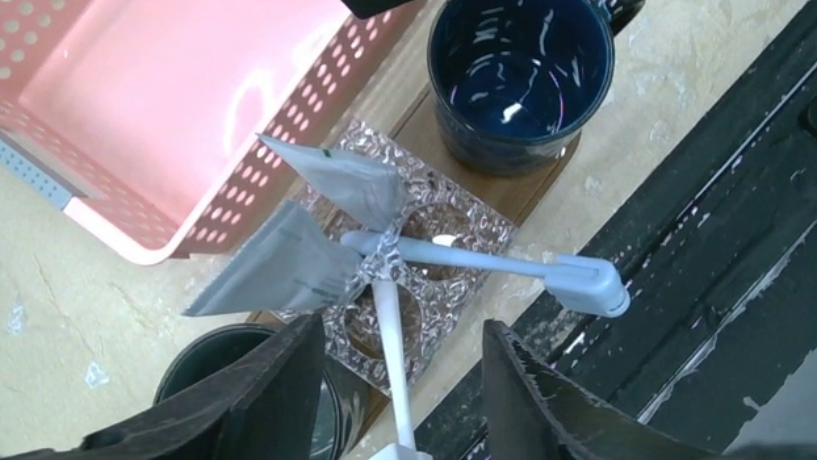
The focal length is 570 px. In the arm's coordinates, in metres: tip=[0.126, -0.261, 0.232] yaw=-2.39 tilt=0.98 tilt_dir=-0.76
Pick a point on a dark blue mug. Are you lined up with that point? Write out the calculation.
Dark blue mug: pixel (522, 54)
Where the gripper would land, going straight down: (433, 322)
Offset right in the picture: about 0.046 m
Offset up in the picture: about 0.154 m
Picture right, in the arm's axes = (cos(yaw), sin(yaw)) = (cos(-2.39), sin(-2.39)) = (-0.731, -0.683)
Picture up, in the arm's axes = (-sin(yaw), cos(yaw)) = (0.683, -0.731)
Move = offset right * picture right + offset up * picture up = 0.046 * (-0.731, -0.683) + 0.154 * (0.683, -0.731) = (0.072, -0.144) m
Target = tip + move = (0.126, -0.261) + (0.072, -0.144) = (0.198, -0.405) m
Distance to move = sqrt(0.072^2 + (-0.144)^2) = 0.161 m
Lined up (within 0.02 m)? 0.161 >= 0.02, so no
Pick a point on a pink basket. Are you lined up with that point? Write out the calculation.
Pink basket: pixel (114, 42)
Where the gripper would land, going straight down: (433, 322)
Offset right in the picture: about -0.236 m
Offset up in the picture: about 0.193 m
Picture right, in the arm's axes = (cos(yaw), sin(yaw)) = (cos(-2.39), sin(-2.39)) = (-0.731, -0.683)
Picture up, in the arm's axes = (-sin(yaw), cos(yaw)) = (0.683, -0.731)
Move = offset right * picture right + offset up * picture up = -0.236 * (-0.731, -0.683) + 0.193 * (0.683, -0.731) = (0.304, 0.020) m
Target = tip + move = (0.126, -0.261) + (0.304, 0.020) = (0.430, -0.241) m
Distance to move = sqrt(0.304^2 + 0.020^2) = 0.305 m
Lined up (within 0.02 m)? 0.305 >= 0.02, so no
